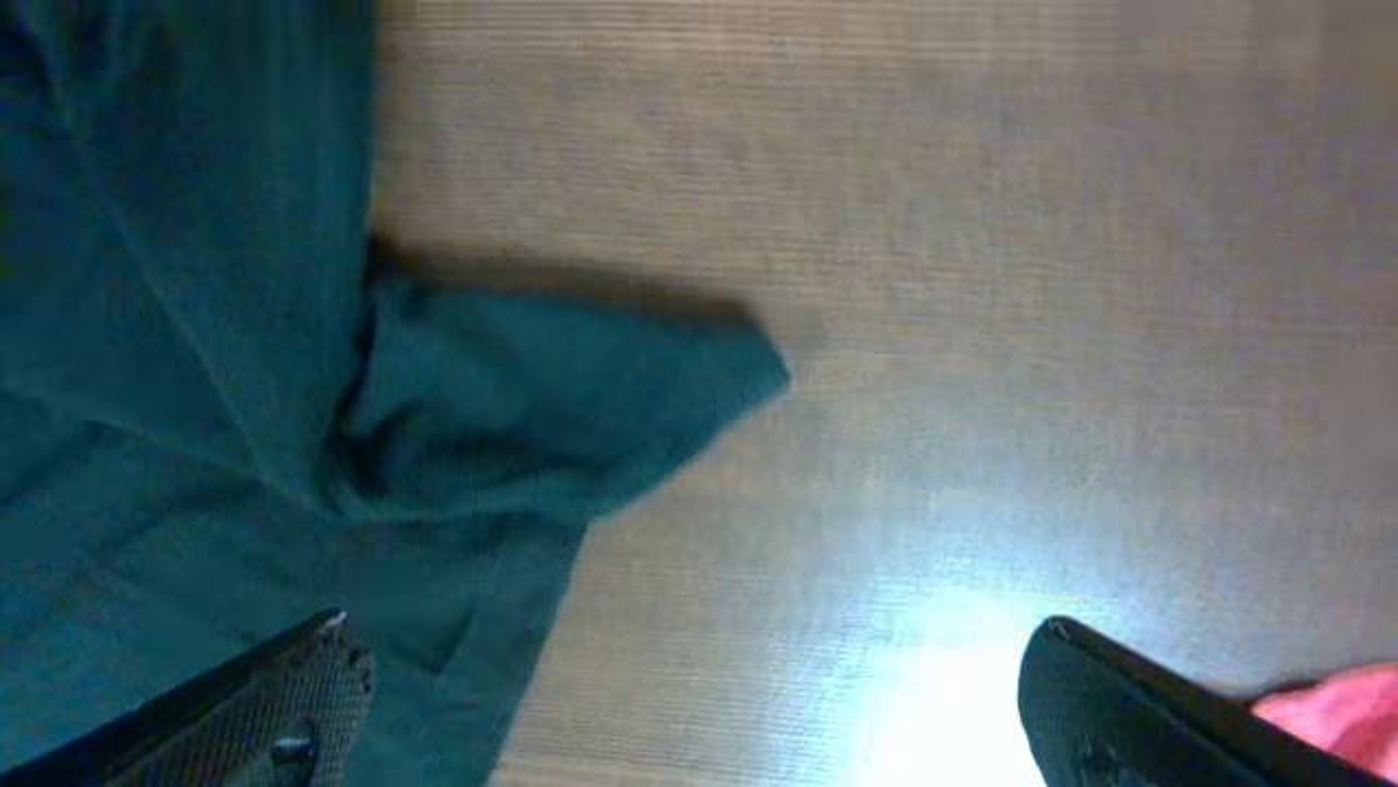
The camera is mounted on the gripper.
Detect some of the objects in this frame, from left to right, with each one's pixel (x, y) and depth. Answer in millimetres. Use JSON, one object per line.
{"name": "dark green cloth", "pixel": [217, 436], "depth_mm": 235}
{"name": "pink cloth", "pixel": [1353, 715], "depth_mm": 236}

